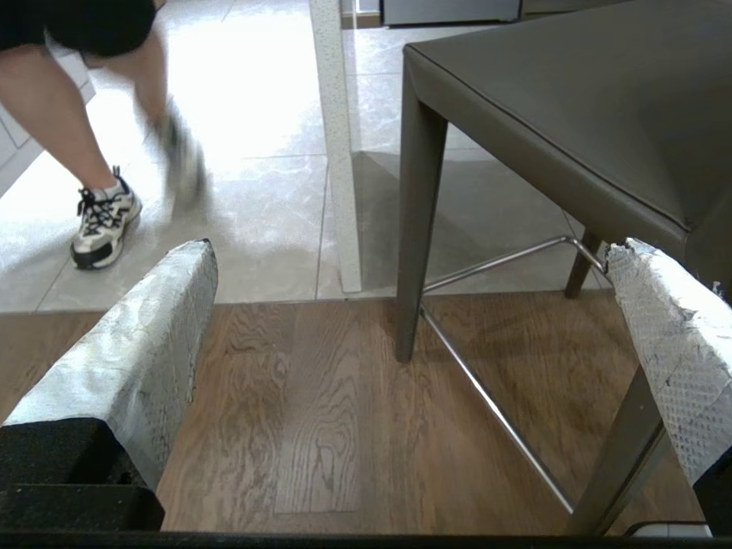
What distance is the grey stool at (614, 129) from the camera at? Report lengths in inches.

About 15.0 inches from the camera.

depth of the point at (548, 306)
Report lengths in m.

The camera is 0.987 metres from the point at (548, 306).

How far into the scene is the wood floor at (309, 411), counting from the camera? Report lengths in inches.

Around 33.0 inches.

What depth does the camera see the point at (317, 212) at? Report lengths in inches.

48.5 inches.

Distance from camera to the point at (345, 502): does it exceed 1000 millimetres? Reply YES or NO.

NO.

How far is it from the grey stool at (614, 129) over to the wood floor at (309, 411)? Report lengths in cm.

About 64.2 centimetres apart.

